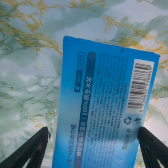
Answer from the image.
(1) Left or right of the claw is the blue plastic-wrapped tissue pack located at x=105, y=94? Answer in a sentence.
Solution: Compared with the jaws, the blue plastic-wrapped tissue pack located at x=105, y=94 is off to the right.
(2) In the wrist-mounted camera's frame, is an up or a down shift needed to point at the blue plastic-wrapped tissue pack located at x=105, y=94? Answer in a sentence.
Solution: For the jaws to point directly at the blue plastic-wrapped tissue pack located at x=105, y=94, the camera frame direction is up.
